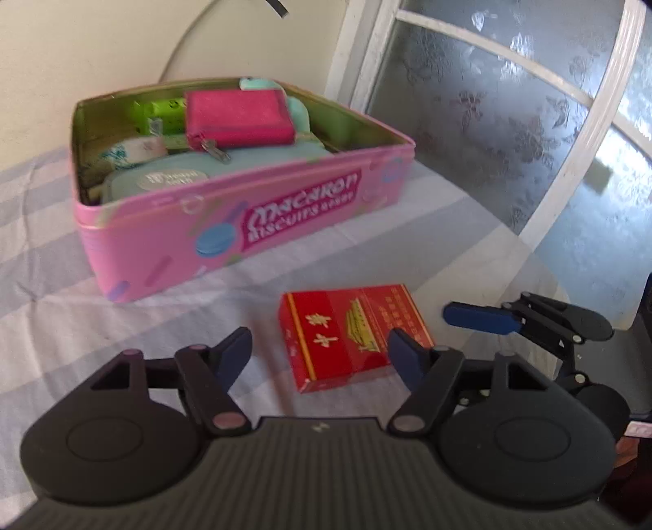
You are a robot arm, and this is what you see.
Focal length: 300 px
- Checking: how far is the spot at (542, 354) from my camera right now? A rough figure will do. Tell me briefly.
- Somewhere near 21 cm.
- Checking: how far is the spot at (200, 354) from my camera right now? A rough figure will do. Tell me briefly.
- Somewhere near 9 cm.
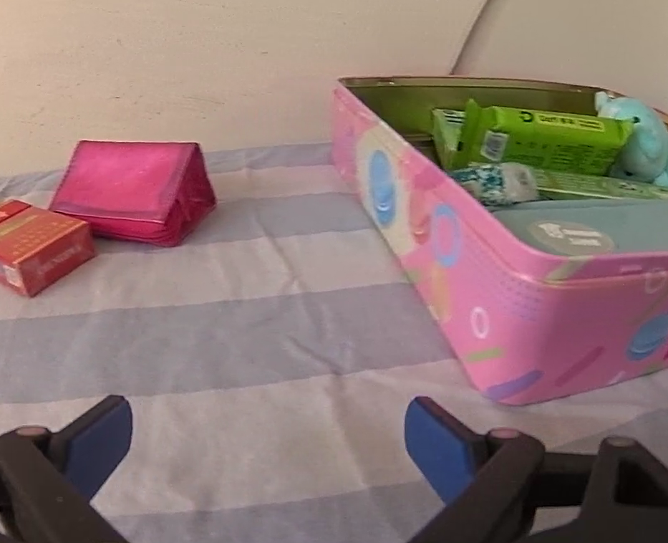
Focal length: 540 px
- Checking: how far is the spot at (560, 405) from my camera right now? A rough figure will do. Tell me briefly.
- Somewhere near 21 cm.
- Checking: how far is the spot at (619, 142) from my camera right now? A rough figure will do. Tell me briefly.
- Somewhere near 32 cm.
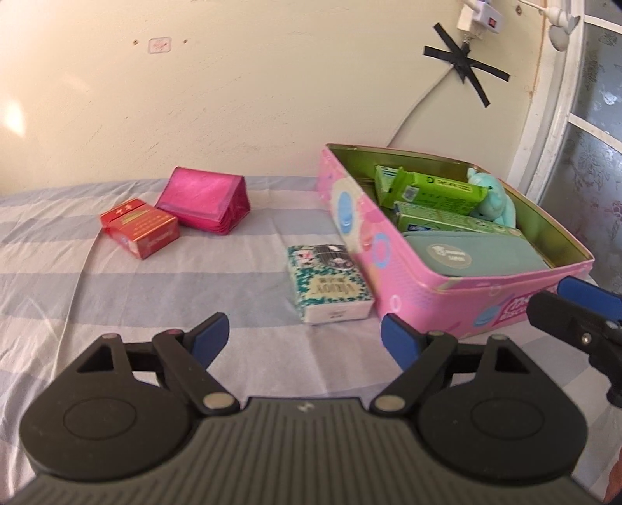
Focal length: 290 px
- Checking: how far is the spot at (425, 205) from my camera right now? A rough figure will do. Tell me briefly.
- Somewhere near 33 cm.
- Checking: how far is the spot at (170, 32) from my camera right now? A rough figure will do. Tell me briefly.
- Somewhere near 28 cm.
